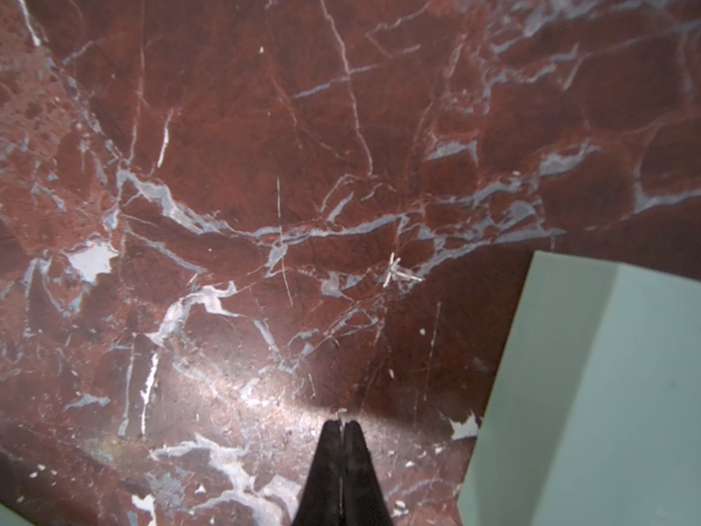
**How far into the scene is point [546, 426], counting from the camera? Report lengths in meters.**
roughly 0.077 meters

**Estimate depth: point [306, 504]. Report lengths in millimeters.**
roughly 62 millimeters

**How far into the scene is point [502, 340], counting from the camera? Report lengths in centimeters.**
roughly 10.7 centimeters

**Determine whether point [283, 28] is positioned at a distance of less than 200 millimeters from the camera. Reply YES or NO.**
YES

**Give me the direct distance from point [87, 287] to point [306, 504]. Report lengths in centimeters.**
roughly 11.8 centimeters

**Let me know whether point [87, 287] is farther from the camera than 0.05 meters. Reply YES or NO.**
YES

